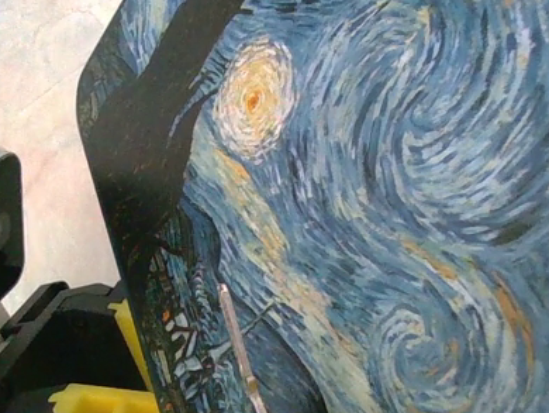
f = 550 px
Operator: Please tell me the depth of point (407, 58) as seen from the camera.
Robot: About 0.088m.
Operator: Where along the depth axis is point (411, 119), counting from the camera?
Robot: Somewhere near 0.086m.
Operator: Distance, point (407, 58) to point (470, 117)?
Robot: Somewhere around 0.015m.
